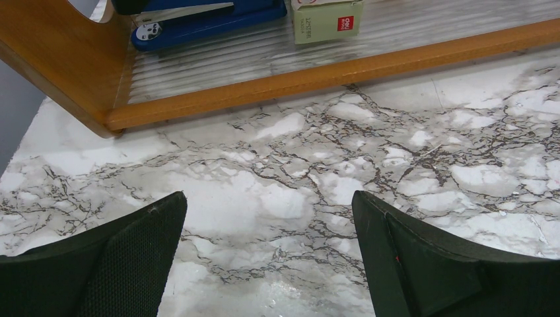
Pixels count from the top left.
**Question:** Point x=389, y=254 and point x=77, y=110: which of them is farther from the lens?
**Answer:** Point x=77, y=110.

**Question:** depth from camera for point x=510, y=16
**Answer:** 25.2 cm.

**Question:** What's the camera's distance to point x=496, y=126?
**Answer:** 20.5 cm.

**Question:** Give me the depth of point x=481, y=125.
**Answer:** 20.7 cm.

